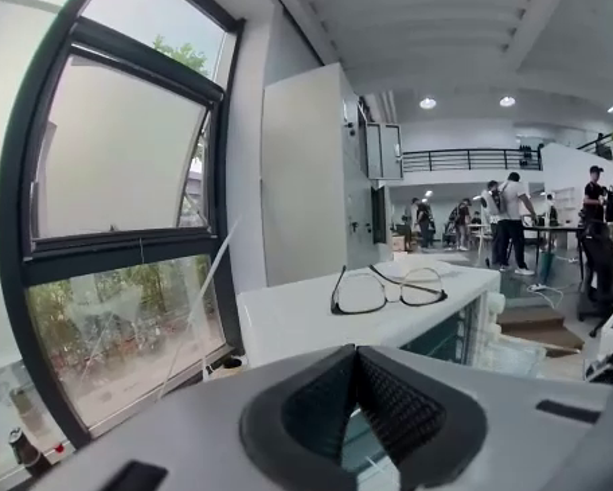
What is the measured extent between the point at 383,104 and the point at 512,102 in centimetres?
376.2

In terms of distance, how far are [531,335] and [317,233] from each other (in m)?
2.028

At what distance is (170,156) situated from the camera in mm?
1008

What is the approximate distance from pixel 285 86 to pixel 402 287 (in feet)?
3.496

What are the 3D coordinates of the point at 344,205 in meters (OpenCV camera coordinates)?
(0.149, -0.161, 0.785)

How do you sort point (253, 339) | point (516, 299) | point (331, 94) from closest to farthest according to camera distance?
point (253, 339), point (331, 94), point (516, 299)

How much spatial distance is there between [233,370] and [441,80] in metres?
2.958

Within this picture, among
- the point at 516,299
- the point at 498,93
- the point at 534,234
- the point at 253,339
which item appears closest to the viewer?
the point at 253,339

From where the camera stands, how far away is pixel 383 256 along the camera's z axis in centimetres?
162.0

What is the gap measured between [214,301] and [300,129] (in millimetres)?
1035

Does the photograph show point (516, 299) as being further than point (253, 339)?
Yes

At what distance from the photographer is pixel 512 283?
1731 millimetres

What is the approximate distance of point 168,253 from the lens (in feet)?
2.784

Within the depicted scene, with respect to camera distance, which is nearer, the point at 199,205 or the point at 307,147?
the point at 307,147

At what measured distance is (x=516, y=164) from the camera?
339.2 cm

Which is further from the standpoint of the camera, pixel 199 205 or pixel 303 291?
pixel 199 205

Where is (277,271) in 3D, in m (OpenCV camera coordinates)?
(-0.138, 0.120, 0.969)

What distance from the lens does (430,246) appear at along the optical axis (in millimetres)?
4645

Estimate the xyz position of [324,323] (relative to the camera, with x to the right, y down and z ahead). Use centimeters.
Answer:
(1.7, 8.2, 20.4)

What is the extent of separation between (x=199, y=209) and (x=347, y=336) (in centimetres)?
117.4

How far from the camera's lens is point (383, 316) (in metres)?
0.195

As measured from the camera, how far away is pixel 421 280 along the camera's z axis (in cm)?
28.2

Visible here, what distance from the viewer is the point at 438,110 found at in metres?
4.201
